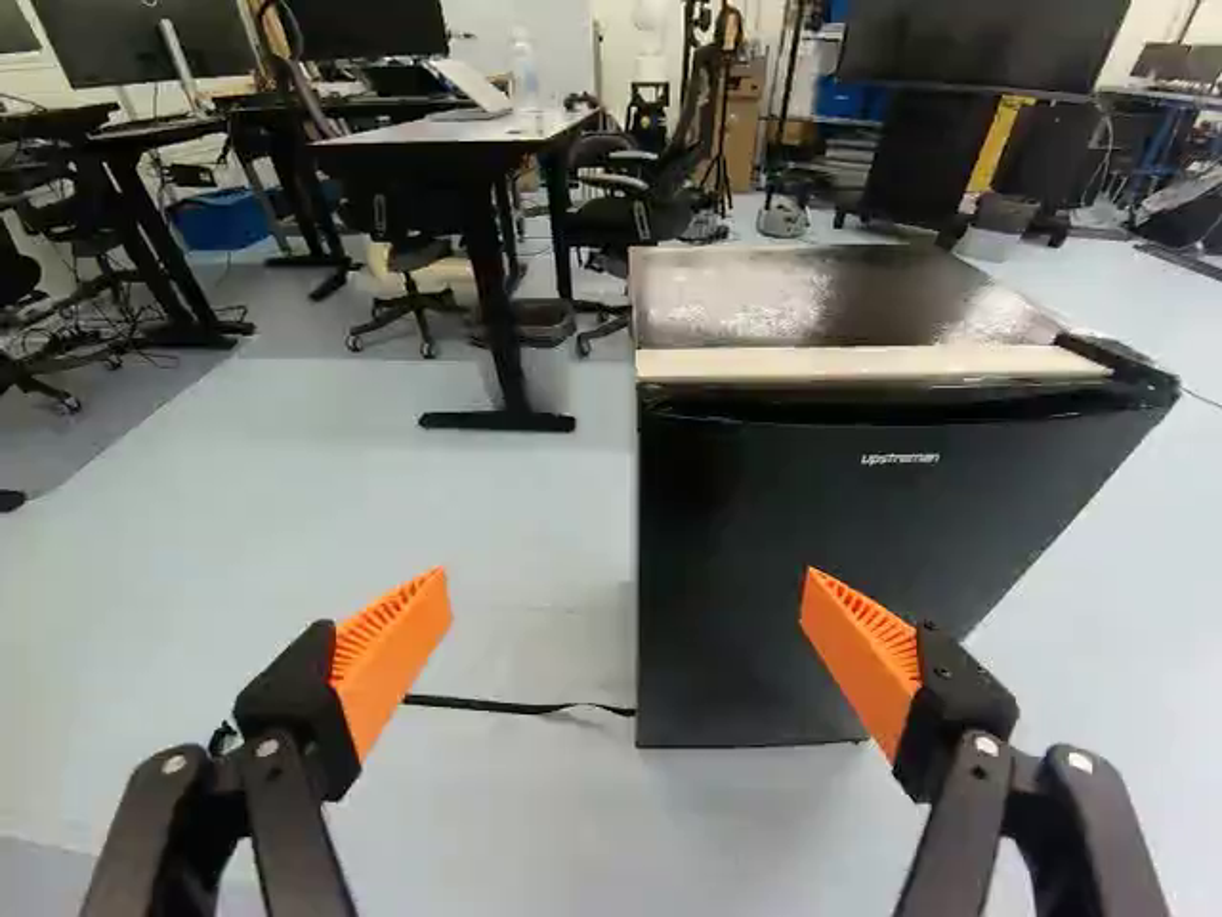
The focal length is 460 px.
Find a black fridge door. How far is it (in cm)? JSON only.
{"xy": [783, 593], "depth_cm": 53.5}
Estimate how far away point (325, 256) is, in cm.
310.4
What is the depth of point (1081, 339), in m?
0.423
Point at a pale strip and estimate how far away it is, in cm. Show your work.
Pixel: (871, 362)
Edge pixels: (636, 368), (1093, 361)
Apparent span = sqrt((1093 - 636)^2 + (368 - 361)^2) = 457 px
Physical span ≈ 42.1 cm
Distance = focal length * physical span / apparent span = 460 * 42.1 / 457 = 42.4 cm
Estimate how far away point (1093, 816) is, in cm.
8.6
